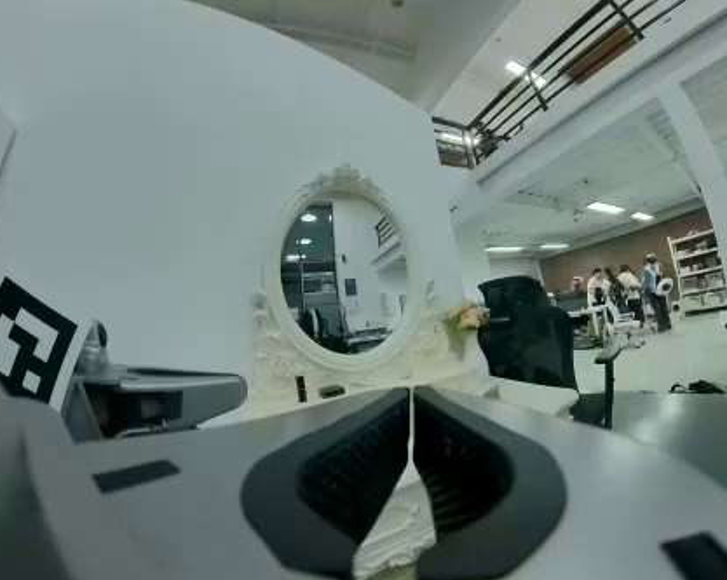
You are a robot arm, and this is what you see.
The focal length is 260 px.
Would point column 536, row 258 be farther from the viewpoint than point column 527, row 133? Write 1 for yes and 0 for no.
1
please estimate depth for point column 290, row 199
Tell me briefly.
Roughly 0.8 m.
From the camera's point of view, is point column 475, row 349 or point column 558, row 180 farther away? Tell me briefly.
Point column 558, row 180 is more distant.
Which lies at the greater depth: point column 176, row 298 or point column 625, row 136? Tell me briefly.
Farther: point column 625, row 136
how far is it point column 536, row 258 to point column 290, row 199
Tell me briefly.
roughly 5.3 m
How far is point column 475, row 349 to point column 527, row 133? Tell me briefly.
About 2.6 m apart.
